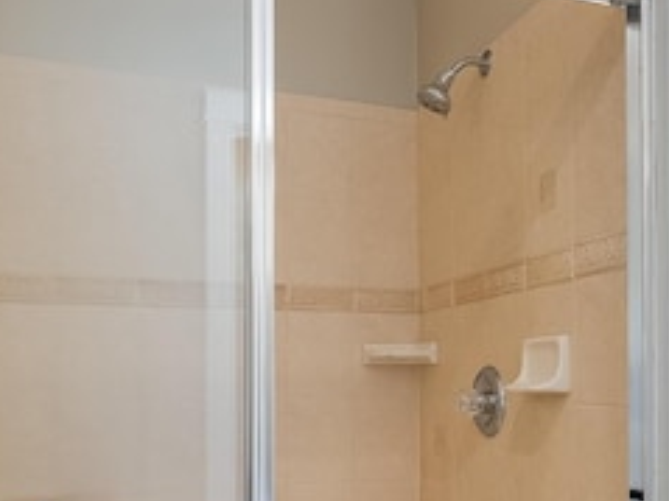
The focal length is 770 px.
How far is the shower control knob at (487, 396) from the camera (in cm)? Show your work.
Edge pixels: (494, 365), (481, 435)
True size ≈ 17.3 cm
Apparent size = √((494 − 481)² + (435 − 365)²) = 71 px
Depth = focal length × true size / apparent size = 770 × 17.3 / 71 = 187.6 cm
